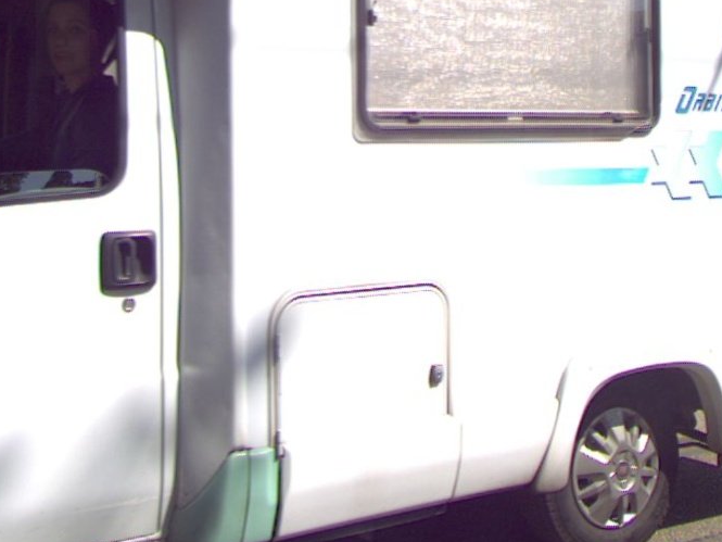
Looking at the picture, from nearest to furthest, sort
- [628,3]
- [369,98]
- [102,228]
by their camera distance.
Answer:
1. [102,228]
2. [369,98]
3. [628,3]

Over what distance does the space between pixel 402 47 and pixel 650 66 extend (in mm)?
1119

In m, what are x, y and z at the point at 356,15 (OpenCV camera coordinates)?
(-0.01, -0.75, 3.20)

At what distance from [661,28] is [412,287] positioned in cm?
141

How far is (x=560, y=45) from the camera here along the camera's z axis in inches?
142

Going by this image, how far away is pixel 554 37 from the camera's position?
11.9 ft

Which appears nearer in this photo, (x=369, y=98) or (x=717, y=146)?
(x=369, y=98)

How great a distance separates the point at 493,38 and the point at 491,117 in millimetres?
246

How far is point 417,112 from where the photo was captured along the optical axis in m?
3.26

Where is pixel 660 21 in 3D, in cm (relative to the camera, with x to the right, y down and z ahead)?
(109, -87, 382)

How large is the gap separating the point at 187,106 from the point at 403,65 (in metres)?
1.45

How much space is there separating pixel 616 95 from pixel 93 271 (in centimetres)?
193

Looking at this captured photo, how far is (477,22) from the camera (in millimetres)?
3332

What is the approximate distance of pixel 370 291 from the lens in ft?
10.6

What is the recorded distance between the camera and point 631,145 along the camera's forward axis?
12.2ft

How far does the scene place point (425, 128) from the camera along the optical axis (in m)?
3.29

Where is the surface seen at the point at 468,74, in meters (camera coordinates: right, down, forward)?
(0.34, -0.60, 3.33)

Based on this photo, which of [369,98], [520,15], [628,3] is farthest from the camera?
[628,3]

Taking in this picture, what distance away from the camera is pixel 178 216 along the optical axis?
303 cm

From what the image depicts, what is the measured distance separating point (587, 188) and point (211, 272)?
136 centimetres

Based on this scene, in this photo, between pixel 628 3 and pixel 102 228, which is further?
pixel 628 3

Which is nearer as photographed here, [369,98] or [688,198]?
[369,98]

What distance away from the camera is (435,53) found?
3.28 meters
